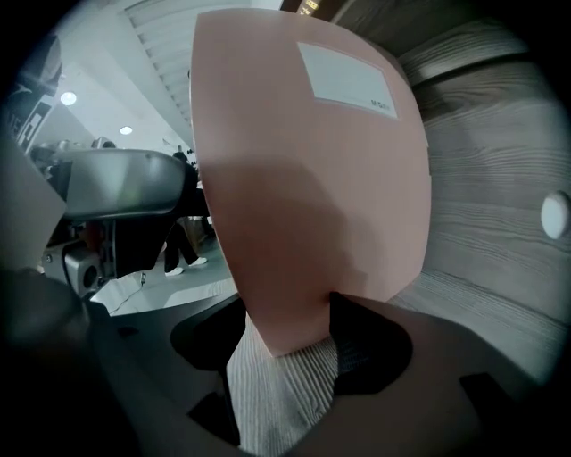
The distance from the camera to the point at [190, 129] is 7.1 feet.
Measured from the camera, the farther of the point at [208, 229] and the point at [194, 245] is the point at [208, 229].
The z-distance from the camera to the point at [206, 233] is 10.1 feet.
